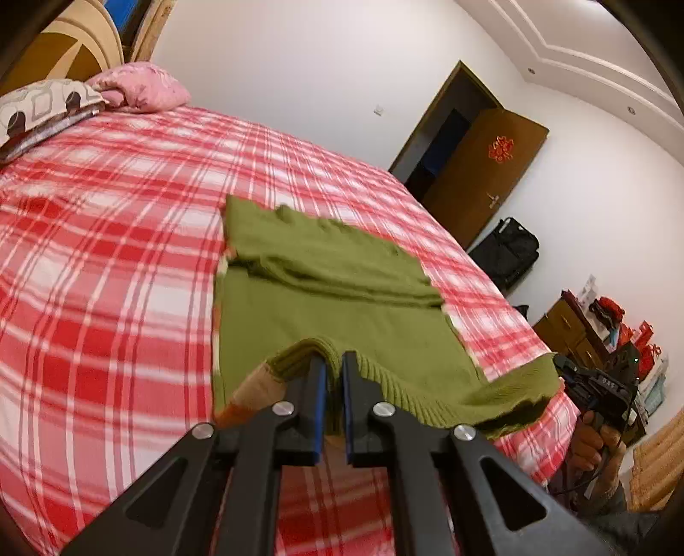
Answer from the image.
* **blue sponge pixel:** no blue sponge in this image
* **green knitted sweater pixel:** (324,299)
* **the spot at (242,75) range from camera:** 1.4 meters
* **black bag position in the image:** (505,252)
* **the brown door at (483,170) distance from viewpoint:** 2.2 meters
